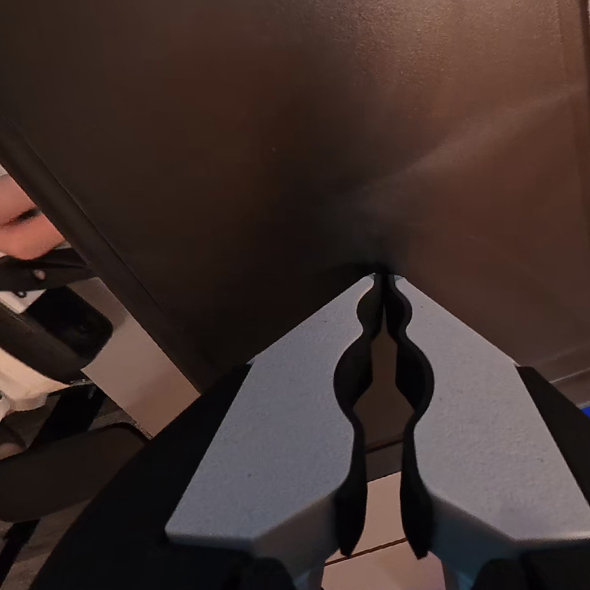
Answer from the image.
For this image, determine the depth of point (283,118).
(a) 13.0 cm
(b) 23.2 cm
a
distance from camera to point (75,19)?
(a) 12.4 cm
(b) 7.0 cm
a
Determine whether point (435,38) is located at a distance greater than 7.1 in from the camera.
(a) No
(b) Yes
a
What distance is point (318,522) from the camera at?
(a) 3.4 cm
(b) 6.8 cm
b
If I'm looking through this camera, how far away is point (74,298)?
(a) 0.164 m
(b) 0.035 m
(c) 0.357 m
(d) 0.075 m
c
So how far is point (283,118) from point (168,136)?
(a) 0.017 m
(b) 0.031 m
b
